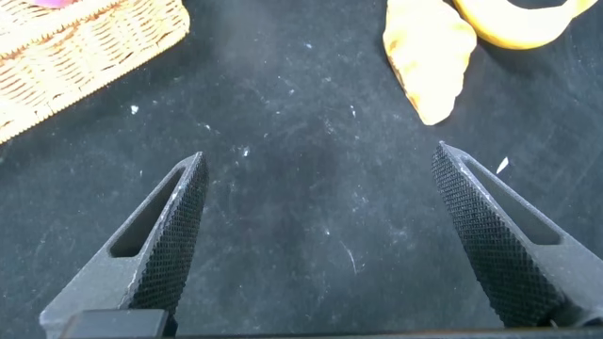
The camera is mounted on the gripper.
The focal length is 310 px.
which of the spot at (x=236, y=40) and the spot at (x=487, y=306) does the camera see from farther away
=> the spot at (x=236, y=40)
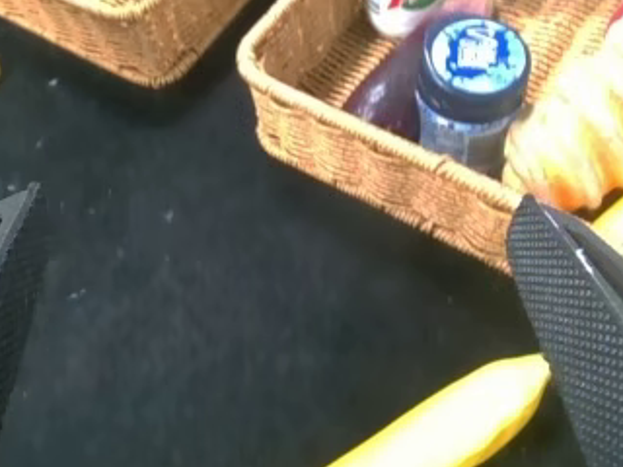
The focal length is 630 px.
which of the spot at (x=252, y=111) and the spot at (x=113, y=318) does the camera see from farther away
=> the spot at (x=252, y=111)
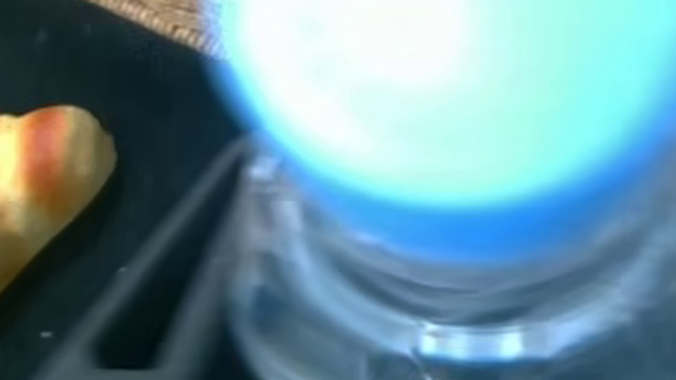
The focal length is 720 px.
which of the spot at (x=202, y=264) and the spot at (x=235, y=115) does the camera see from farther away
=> the spot at (x=235, y=115)
